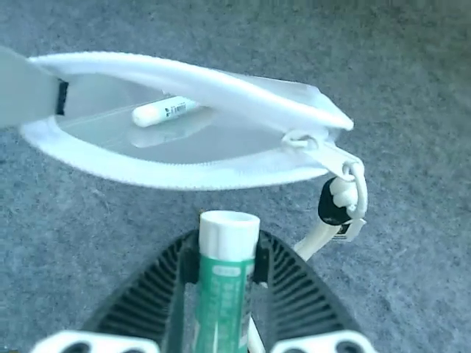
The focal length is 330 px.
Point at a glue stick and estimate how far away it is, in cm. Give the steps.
Position in the image: (228, 232)
Edges: (199, 281), (251, 284)
Apparent span = √((251 − 199)² + (284 − 281)²) = 52 px
True span ≈ 1.7 cm
Distance = focal length × true span ÷ apparent span = 330 × 1.7 ÷ 52 = 10.8 cm
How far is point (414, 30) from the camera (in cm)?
32.9
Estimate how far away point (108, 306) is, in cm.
8.3
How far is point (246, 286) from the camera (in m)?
0.11
